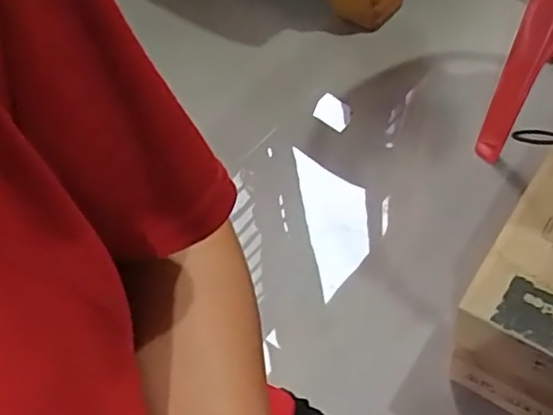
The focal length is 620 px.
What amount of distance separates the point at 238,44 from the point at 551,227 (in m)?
1.061

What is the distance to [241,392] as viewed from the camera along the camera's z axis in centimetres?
32.8

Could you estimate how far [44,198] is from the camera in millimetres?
222

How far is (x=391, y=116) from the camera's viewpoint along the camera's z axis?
1547 millimetres

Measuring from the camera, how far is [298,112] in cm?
172.2

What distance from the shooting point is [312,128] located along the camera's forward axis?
5.843 feet

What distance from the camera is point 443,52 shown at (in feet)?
4.774

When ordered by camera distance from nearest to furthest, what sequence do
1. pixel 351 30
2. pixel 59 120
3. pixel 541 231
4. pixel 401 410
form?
1. pixel 59 120
2. pixel 541 231
3. pixel 401 410
4. pixel 351 30

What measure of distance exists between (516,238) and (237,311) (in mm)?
567

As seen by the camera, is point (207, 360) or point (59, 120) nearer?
point (59, 120)

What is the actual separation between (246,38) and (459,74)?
0.563 meters

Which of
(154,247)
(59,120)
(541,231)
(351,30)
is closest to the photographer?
(59,120)

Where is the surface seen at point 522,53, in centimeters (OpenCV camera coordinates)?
(42.2, -26.4, 102.0)

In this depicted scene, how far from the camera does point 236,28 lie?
160.2 centimetres

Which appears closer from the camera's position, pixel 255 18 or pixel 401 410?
pixel 401 410

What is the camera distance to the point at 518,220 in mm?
816

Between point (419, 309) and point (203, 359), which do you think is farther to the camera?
point (419, 309)

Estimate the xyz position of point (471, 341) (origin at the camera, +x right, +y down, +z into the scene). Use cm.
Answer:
(24.8, 16.9, 77.2)

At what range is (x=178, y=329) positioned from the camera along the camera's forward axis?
33.3 centimetres

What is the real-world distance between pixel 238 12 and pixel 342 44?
0.303 m

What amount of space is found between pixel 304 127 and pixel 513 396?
109.1 centimetres

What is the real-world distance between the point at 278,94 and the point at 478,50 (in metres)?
0.553

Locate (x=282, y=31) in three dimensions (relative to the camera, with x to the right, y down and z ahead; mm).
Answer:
(18, -447, 1538)
